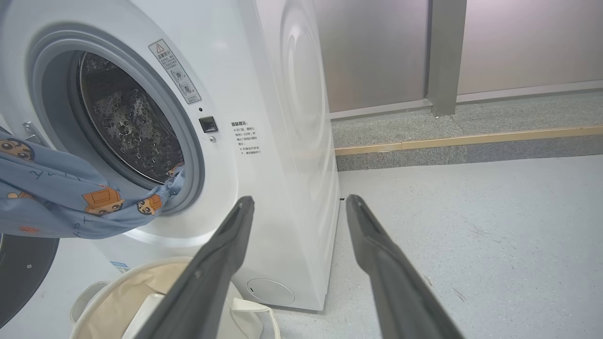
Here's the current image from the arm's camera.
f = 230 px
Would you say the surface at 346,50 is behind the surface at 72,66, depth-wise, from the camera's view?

yes

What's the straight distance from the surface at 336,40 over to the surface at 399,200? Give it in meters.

Roughly 0.736 meters in a straight line.

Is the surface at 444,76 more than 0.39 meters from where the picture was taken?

yes

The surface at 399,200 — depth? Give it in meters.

That's 0.807 meters.

